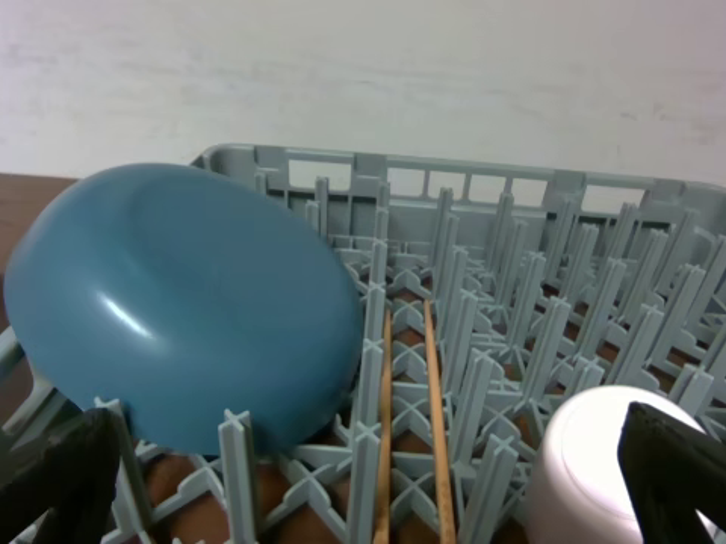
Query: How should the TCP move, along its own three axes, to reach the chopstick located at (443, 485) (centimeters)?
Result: That's 3.8cm right, 14.0cm down and 11.6cm forward.
